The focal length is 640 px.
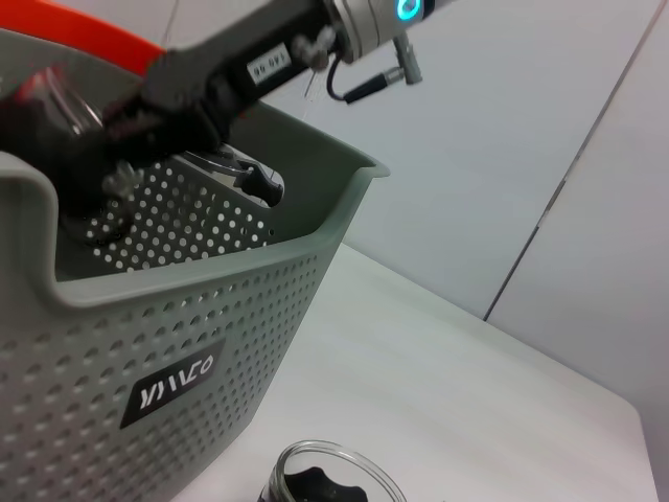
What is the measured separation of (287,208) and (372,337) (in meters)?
0.276

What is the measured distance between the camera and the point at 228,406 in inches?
12.86

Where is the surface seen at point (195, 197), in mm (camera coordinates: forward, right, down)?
(448, -93, -41)

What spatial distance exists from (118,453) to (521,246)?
2.376 ft

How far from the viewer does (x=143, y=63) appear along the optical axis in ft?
1.467

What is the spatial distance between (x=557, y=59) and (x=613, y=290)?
1.007 feet

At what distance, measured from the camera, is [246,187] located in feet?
1.941

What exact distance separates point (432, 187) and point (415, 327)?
0.821 ft

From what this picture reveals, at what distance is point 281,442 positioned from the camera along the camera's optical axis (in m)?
0.425

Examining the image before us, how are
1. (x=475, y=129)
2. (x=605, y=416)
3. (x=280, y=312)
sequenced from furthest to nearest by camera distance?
(x=475, y=129) > (x=605, y=416) > (x=280, y=312)

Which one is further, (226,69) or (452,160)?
(452,160)

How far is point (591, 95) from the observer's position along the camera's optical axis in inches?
32.11

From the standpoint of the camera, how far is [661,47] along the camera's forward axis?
30.65 inches

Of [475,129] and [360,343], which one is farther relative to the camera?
[475,129]

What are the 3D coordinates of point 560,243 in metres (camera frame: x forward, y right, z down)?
(0.851, 0.309, -0.016)

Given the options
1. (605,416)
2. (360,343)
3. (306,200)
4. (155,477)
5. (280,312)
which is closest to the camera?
(155,477)

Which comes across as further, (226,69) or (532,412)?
(532,412)

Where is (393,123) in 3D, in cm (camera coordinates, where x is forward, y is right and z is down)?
(91.6, 9.5, -18.9)

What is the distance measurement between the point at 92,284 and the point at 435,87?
2.571 feet

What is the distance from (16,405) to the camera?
6.92 inches

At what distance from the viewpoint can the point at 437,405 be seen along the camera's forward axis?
577 millimetres

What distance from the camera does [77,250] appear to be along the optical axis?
47.9 centimetres

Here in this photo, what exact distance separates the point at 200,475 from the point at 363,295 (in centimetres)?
42.8
